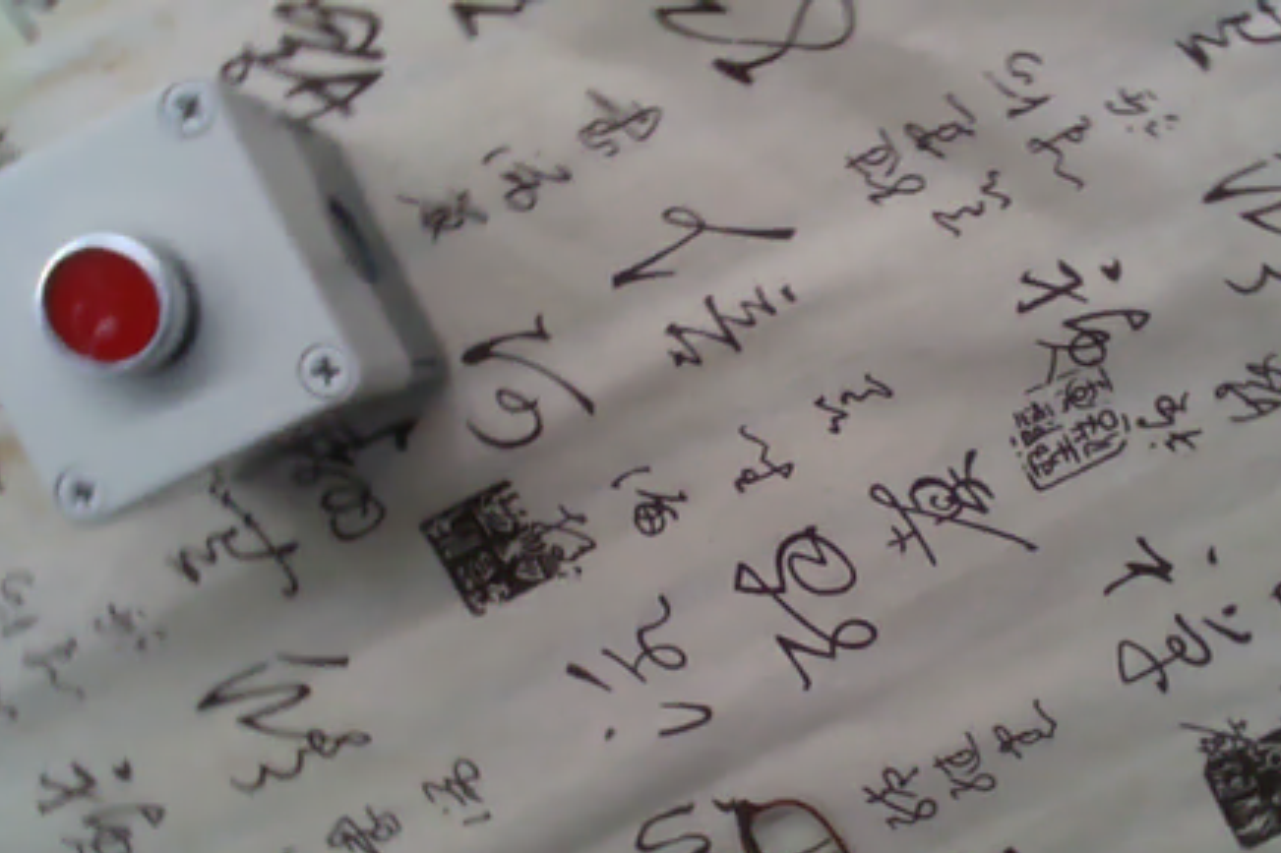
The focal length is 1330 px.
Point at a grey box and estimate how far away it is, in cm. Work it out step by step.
Position in the image: (166, 296)
Opposite edges: (95, 132), (251, 443)
Size in the image = sqrt((251 - 95)^2 + (443 - 132)^2) = 348 px
Physical size: about 7.1 cm
Depth = focal length * physical size / size in the image = 1330 * 7.1 / 348 = 27.1 cm
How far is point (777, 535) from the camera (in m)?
0.375
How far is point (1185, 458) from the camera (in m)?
0.373
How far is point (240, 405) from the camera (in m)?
0.286
